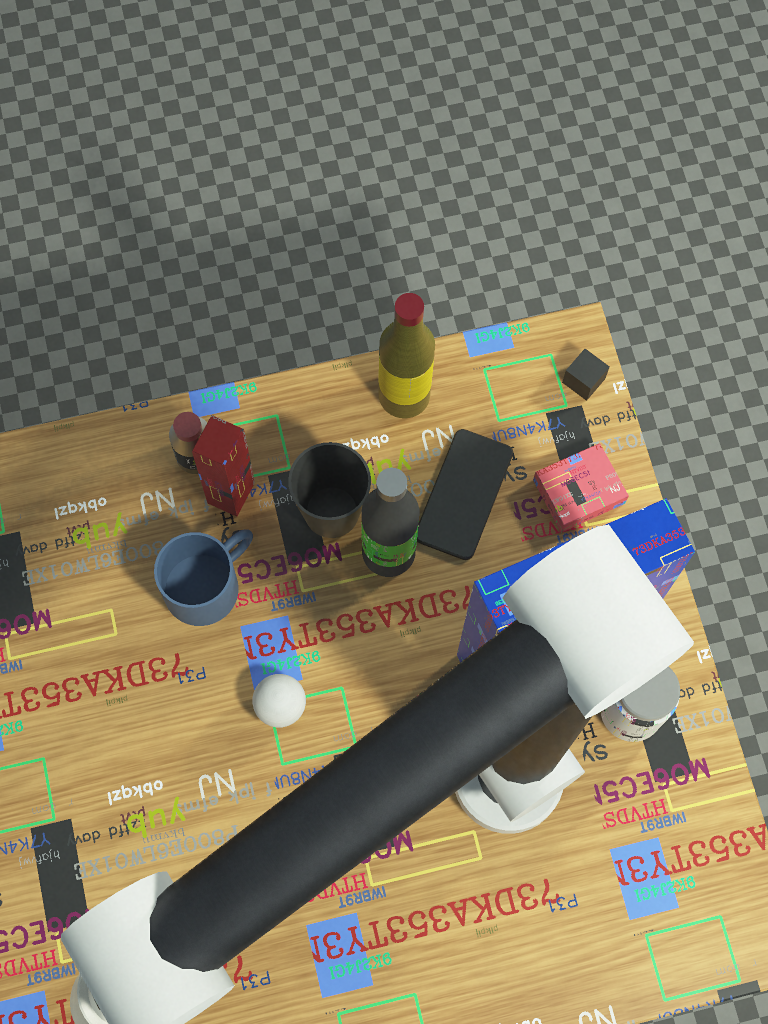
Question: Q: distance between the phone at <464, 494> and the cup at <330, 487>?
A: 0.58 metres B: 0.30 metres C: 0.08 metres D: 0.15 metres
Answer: D: 0.15 metres

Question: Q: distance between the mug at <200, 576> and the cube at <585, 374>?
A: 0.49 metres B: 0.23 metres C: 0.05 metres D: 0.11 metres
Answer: A: 0.49 metres

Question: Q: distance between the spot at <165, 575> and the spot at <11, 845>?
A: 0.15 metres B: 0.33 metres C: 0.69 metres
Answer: B: 0.33 metres

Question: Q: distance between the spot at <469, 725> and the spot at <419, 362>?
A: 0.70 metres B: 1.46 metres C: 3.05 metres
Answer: A: 0.70 metres

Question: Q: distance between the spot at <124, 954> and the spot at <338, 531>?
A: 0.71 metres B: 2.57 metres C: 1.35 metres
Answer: A: 0.71 metres

